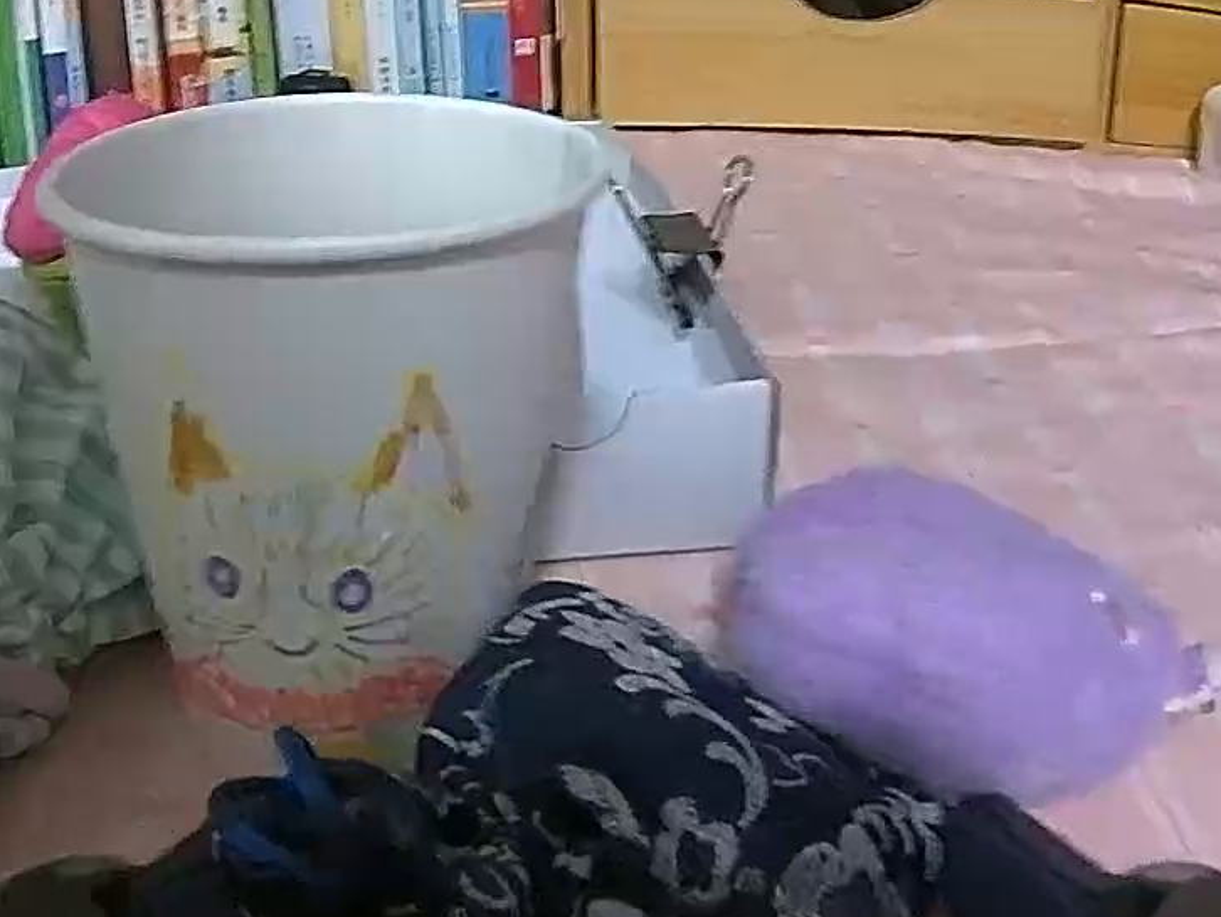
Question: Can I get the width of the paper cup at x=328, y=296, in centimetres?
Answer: 5.8

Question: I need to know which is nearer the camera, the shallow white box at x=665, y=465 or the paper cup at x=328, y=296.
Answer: paper cup

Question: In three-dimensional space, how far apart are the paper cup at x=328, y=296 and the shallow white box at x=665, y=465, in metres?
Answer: 0.103

